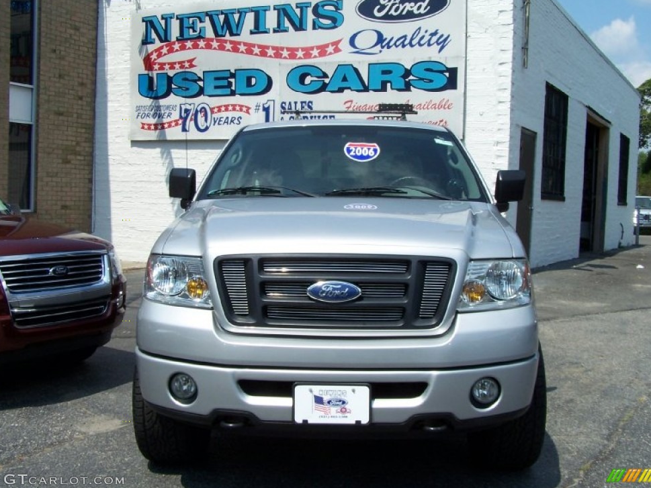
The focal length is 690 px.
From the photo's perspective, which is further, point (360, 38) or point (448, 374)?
point (360, 38)

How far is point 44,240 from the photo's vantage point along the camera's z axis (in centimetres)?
499

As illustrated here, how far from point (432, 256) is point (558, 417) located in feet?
7.36

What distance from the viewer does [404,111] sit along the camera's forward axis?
6.70m

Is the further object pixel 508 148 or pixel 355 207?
pixel 508 148

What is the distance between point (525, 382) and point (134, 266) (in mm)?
10926

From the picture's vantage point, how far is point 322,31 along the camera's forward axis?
1234 cm

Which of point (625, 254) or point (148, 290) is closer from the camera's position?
point (148, 290)

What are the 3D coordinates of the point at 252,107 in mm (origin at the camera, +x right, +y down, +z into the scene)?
(-1364, -2540, 12882)

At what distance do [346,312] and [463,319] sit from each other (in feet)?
1.65

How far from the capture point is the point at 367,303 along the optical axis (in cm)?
296

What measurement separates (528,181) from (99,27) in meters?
9.11

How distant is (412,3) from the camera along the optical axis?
11.7 metres

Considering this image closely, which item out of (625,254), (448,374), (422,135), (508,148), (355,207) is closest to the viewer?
(448,374)

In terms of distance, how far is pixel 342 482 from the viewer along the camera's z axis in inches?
137

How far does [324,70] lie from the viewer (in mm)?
12345

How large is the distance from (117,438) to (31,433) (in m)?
0.54

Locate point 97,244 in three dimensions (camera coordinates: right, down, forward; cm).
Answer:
(-176, 0, 535)

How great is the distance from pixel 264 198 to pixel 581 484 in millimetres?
2275

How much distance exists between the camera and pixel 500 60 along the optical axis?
11.3 metres

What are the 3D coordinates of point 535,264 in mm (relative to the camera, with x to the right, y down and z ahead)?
(4075, 405, 13401)

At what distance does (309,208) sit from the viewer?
3555 mm

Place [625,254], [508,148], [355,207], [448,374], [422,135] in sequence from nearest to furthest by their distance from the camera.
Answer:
[448,374] → [355,207] → [422,135] → [508,148] → [625,254]
